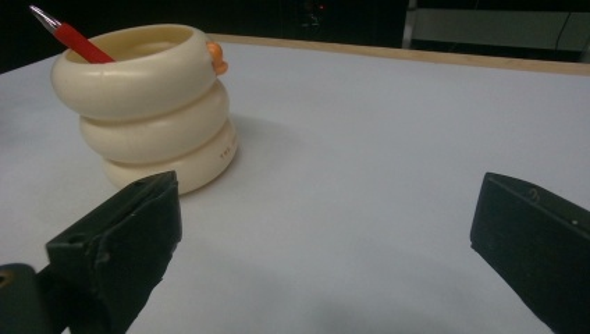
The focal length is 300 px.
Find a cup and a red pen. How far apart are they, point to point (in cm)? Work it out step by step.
Cup: at (148, 99), depth ≈ 16.9 cm
Red pen: at (66, 34), depth ≈ 18.0 cm
Offset in the image plane ≈ 6.9 cm
Depth offset = 18.0 − 16.9 = 1.1 cm
Straight-line distance = √(offset in the image plane² + depth offset²) = √(6.9² + 1.1²) = 7.0 cm
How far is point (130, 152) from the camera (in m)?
0.19
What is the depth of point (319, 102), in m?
0.32
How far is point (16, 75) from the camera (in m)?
0.46
